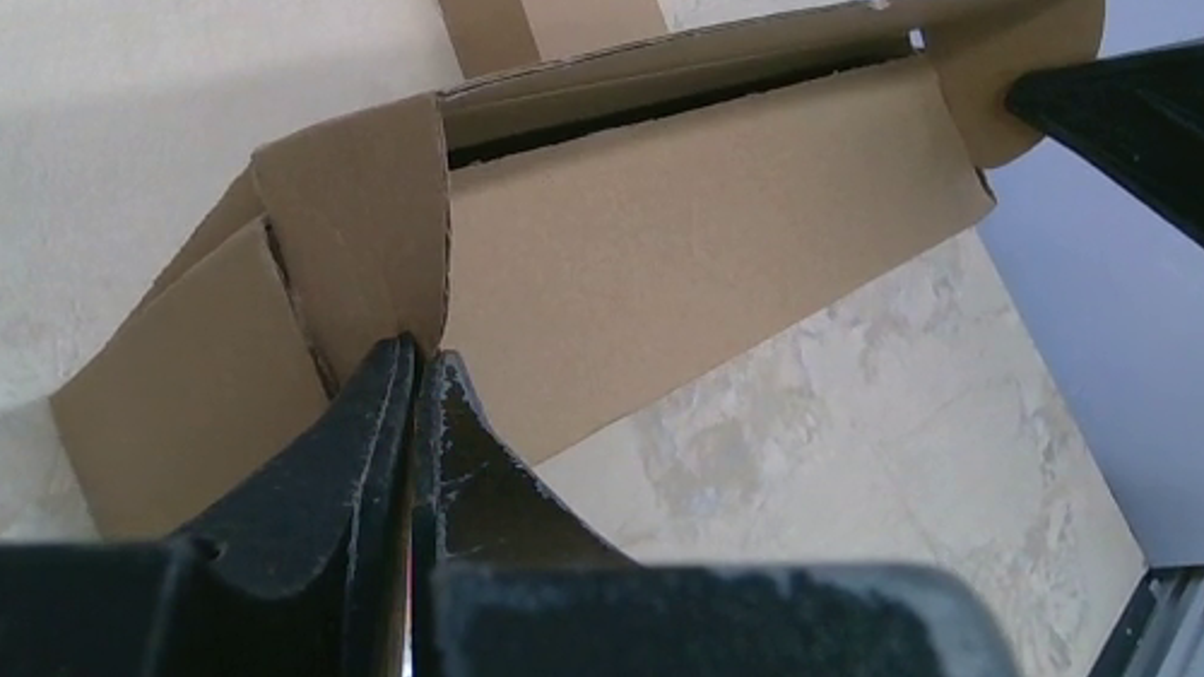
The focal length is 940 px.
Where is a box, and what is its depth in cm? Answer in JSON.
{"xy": [603, 222], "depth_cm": 20.2}
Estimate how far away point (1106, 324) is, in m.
0.651
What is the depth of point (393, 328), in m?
0.152
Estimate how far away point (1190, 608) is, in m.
0.635
